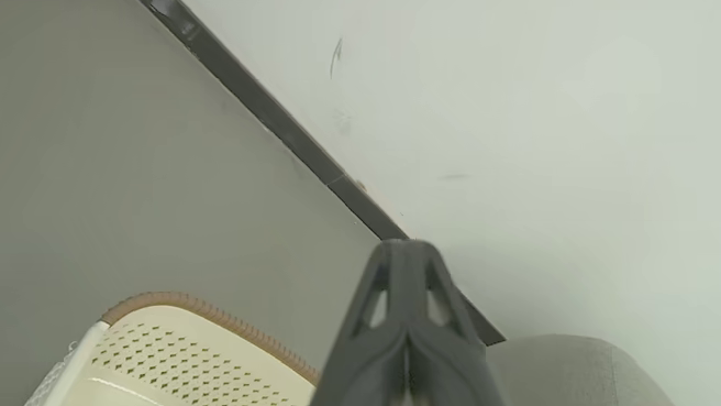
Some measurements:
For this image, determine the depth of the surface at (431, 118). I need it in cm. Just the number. 81.7
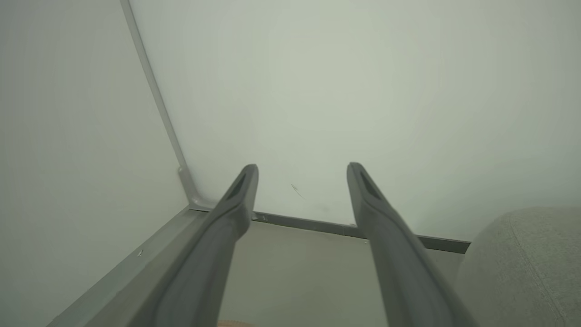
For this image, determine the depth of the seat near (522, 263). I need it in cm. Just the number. 29.1
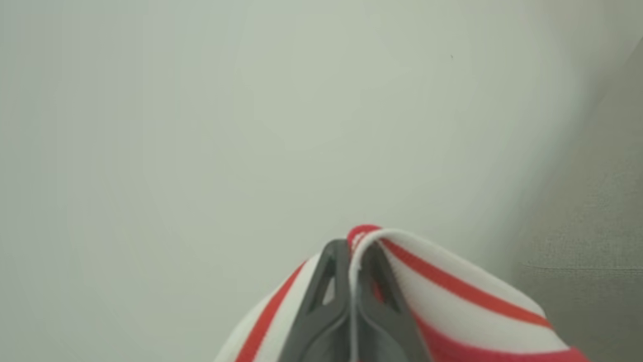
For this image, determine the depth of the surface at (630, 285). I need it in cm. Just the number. 47.5
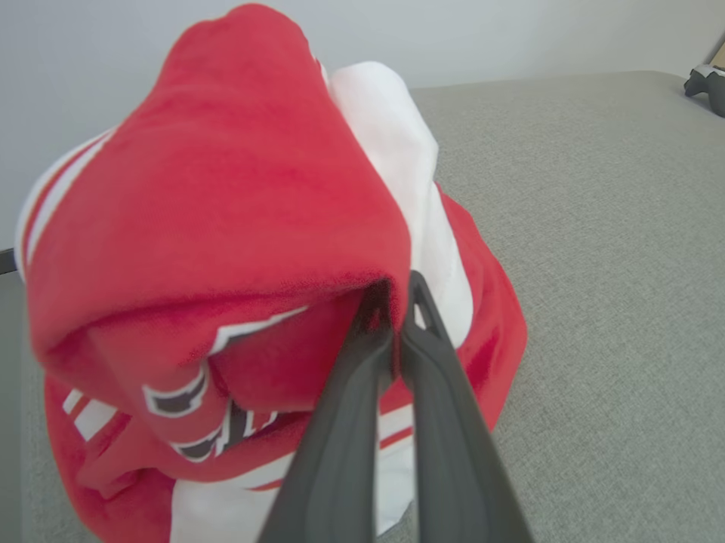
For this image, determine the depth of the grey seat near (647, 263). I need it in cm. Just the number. 28.8
